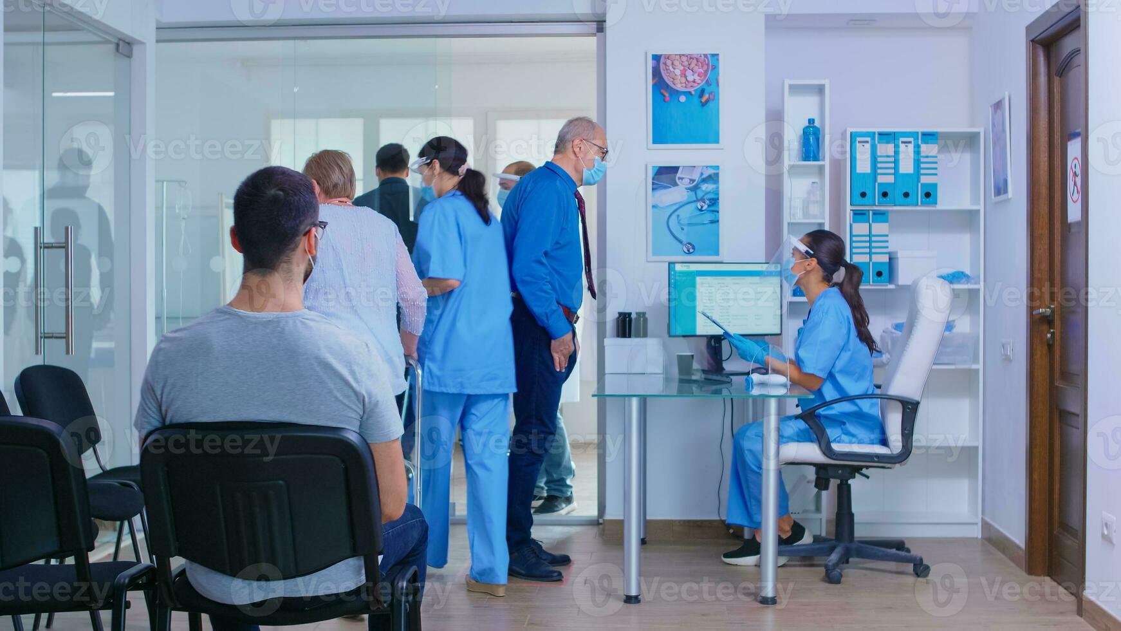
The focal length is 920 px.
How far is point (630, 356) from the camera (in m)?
3.623
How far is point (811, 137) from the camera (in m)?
4.152
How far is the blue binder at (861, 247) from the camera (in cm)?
414.5
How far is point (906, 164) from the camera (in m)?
4.109
